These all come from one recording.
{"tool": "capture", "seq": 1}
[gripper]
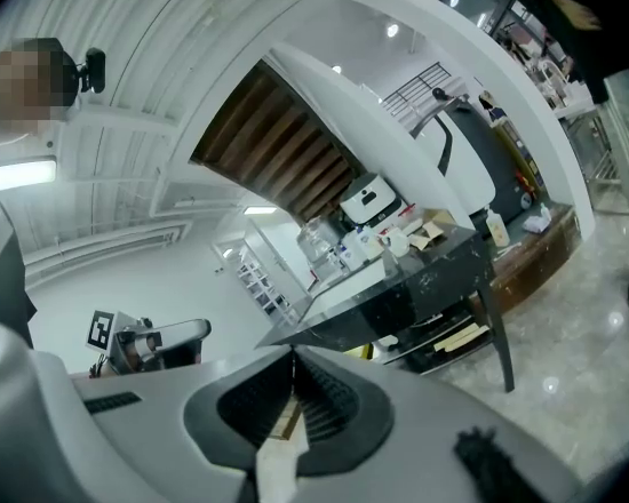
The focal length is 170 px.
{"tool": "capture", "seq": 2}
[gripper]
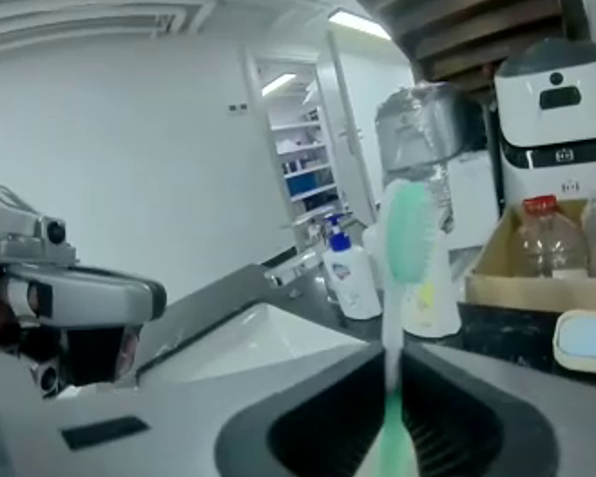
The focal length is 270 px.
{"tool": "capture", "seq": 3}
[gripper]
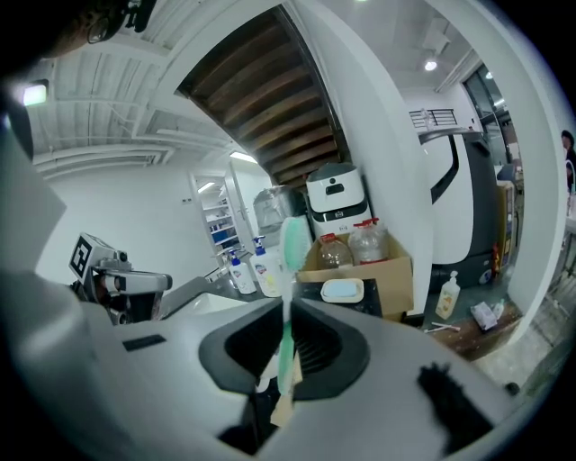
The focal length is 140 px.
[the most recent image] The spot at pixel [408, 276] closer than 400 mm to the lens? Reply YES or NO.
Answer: NO
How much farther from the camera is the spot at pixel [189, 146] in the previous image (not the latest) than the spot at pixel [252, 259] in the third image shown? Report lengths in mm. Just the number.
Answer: 1797
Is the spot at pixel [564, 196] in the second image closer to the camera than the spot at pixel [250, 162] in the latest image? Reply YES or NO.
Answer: YES
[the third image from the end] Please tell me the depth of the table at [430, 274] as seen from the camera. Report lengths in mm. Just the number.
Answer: 426
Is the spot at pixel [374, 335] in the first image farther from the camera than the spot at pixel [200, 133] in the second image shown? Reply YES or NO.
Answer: NO
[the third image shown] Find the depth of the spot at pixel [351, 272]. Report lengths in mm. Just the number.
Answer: 591
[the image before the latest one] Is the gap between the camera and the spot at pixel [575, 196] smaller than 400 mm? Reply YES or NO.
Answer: NO
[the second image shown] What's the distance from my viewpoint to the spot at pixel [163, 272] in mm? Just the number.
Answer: 2147
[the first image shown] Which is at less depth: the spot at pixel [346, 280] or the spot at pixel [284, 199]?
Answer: spot at pixel [346, 280]
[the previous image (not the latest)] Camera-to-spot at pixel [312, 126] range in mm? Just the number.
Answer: 5128
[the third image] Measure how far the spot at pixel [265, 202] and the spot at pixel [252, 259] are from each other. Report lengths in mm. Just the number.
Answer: 1248
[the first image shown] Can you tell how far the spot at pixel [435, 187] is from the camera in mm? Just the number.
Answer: 953
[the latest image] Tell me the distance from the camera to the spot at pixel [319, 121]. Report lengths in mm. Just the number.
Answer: 1459
